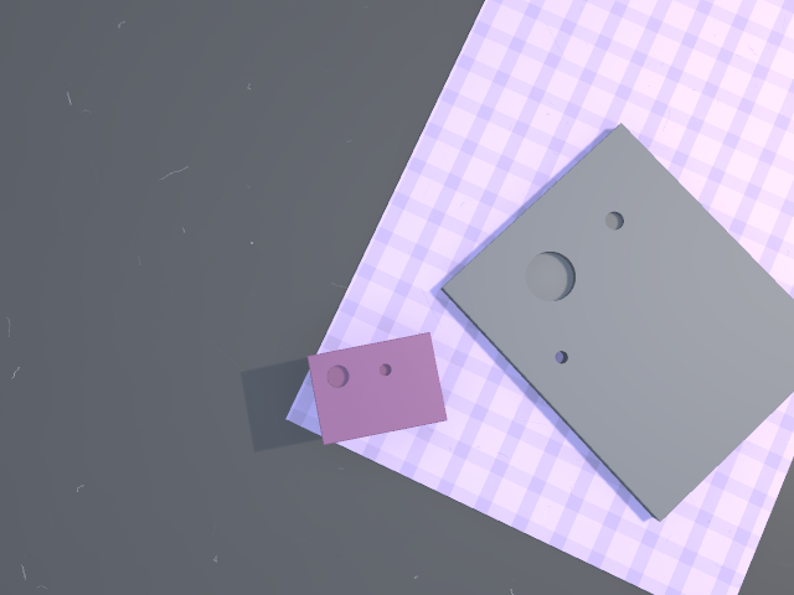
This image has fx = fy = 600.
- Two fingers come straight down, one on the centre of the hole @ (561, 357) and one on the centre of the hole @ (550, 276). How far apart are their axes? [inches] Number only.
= 2
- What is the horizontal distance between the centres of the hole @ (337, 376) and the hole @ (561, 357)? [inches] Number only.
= 5
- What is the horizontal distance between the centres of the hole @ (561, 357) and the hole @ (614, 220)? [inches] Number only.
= 4
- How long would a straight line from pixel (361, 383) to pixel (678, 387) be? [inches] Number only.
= 8
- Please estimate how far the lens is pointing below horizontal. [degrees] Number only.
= 85
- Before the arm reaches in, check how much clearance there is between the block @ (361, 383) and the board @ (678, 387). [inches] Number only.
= 1
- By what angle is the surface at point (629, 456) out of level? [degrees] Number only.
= 0
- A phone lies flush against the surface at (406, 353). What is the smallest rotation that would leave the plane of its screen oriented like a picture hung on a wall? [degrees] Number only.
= 90
